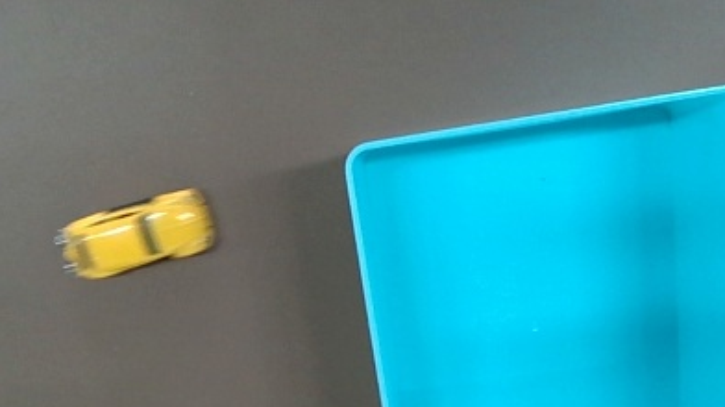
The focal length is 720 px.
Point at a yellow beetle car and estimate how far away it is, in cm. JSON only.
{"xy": [108, 243], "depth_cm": 51.9}
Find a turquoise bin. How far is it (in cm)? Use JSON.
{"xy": [565, 261], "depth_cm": 53.2}
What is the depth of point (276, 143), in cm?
51.8
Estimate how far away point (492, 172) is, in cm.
51.8
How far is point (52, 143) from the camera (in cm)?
52.4
